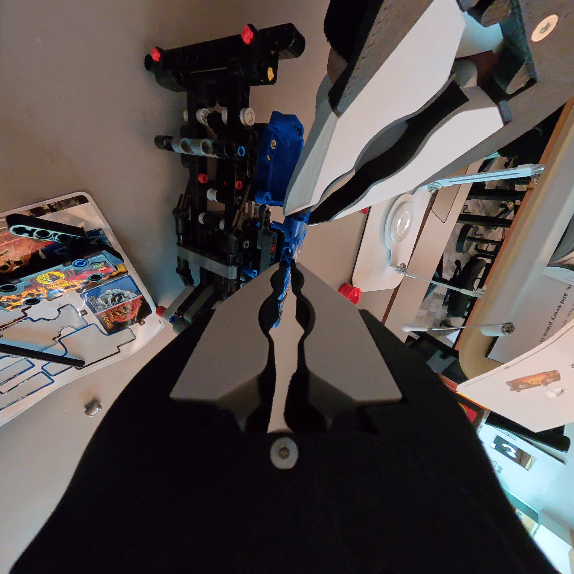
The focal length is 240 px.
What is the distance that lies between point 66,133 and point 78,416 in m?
0.191

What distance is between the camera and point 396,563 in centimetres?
3.7

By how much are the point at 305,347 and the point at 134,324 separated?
15.3cm

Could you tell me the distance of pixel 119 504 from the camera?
0.042 m

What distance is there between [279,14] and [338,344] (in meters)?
0.240

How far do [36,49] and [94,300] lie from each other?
0.433 feet

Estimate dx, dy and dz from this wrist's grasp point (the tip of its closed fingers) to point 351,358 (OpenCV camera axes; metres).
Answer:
(0.019, 0.037, -0.077)

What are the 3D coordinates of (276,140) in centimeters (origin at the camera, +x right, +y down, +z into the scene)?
(-0.6, -8.2, 13.6)

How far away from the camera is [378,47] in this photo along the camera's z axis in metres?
0.076

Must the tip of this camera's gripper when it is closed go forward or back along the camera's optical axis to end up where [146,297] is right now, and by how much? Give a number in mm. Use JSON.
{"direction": "forward", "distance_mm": 24}

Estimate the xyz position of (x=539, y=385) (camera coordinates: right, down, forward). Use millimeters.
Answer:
(228, 89, 218)

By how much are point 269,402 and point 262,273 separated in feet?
0.857

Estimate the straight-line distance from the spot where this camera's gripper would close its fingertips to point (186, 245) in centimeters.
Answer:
7.0

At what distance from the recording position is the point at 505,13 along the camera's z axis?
0.238 ft

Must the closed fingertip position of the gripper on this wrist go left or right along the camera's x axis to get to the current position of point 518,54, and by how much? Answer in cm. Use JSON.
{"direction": "right", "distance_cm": 8.2}

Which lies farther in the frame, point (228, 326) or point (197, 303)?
point (197, 303)

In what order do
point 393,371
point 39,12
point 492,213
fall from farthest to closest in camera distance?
1. point 492,213
2. point 39,12
3. point 393,371

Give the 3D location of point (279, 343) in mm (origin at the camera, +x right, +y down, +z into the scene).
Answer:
(-10, 71, 301)

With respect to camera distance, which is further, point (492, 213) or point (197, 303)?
point (492, 213)

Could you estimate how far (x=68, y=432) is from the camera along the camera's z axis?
179 mm

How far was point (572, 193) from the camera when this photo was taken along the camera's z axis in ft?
0.698

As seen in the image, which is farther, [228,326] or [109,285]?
[109,285]

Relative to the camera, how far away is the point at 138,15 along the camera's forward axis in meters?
0.132

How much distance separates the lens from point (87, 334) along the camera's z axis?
0.165m

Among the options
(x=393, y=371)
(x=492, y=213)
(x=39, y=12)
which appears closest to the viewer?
(x=393, y=371)

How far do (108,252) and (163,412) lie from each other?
123mm

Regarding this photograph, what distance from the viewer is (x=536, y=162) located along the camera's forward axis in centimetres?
132.3
